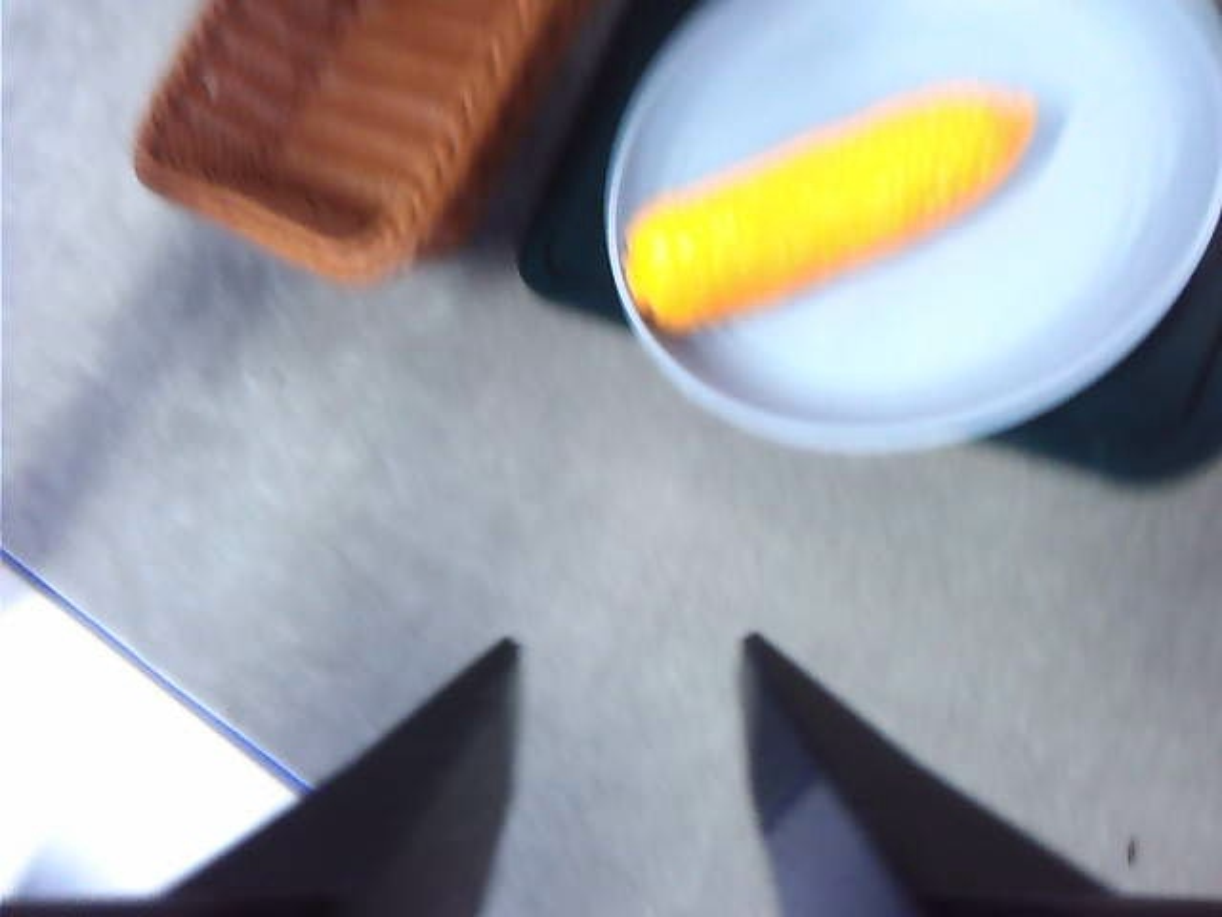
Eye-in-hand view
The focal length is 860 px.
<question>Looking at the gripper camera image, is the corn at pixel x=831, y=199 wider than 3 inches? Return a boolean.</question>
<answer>False</answer>
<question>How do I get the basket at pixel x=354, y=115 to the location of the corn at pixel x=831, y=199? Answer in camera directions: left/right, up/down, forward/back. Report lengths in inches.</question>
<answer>7.9 right; 3.4 down; 6.0 back</answer>
